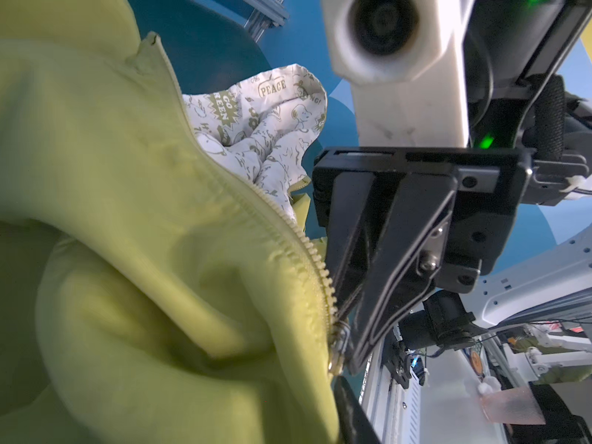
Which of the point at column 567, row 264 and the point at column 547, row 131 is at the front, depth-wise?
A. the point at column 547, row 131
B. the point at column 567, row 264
A
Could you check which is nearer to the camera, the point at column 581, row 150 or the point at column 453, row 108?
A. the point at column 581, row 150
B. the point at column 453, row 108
B
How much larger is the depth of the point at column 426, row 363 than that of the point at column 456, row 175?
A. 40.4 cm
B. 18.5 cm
A
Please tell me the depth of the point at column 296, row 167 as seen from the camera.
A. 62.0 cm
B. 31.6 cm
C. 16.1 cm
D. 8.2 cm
B
